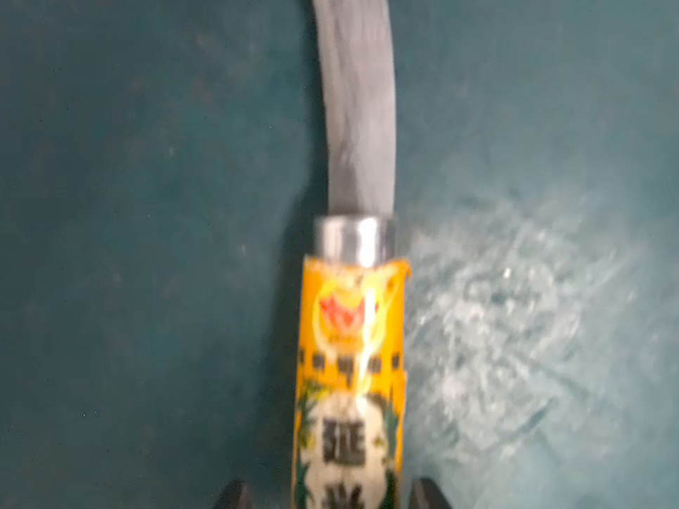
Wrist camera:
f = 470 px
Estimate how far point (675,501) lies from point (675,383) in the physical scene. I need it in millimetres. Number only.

27

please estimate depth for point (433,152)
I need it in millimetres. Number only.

105

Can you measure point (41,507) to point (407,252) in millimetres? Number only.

97

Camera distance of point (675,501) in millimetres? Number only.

113

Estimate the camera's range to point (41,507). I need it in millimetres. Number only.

104

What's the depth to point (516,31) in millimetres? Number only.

104

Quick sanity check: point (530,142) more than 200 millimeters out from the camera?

Nope.

